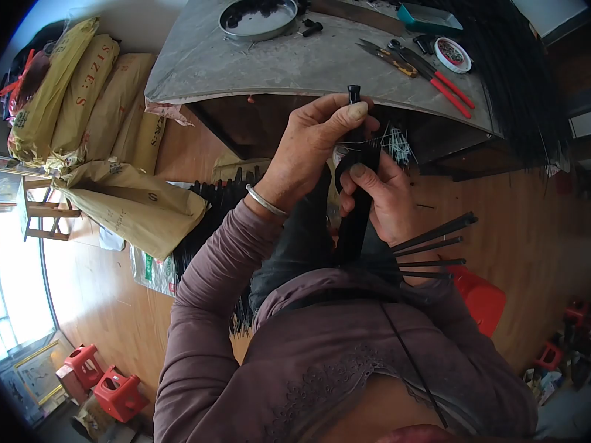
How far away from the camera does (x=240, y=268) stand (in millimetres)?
252

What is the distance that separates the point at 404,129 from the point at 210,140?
1049 millimetres

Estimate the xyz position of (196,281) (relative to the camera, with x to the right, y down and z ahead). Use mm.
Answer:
(-120, 73, 251)

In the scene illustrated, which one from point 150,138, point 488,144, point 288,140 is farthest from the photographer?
point 150,138

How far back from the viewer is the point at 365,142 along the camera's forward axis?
0.232 meters

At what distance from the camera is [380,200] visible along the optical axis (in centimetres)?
23.8

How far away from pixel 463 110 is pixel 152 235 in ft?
3.638

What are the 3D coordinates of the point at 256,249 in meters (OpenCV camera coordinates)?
(-0.043, 0.031, 0.249)

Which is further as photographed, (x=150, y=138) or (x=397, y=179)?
(x=150, y=138)

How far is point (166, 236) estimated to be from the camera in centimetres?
86.5

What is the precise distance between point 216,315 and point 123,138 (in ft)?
3.532

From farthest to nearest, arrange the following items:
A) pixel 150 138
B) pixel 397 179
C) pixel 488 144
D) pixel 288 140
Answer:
1. pixel 150 138
2. pixel 488 144
3. pixel 397 179
4. pixel 288 140

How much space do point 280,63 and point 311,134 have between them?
0.652 feet

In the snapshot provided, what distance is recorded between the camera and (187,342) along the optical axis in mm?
196

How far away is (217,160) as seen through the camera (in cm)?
108.5

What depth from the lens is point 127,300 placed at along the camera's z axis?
46.98 inches

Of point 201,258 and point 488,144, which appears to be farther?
point 488,144

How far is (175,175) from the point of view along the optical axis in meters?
1.129

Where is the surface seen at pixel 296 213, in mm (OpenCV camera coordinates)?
(2, -16, 460)

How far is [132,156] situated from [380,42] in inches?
46.92

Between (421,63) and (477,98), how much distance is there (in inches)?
5.74

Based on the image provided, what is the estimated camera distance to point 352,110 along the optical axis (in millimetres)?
197
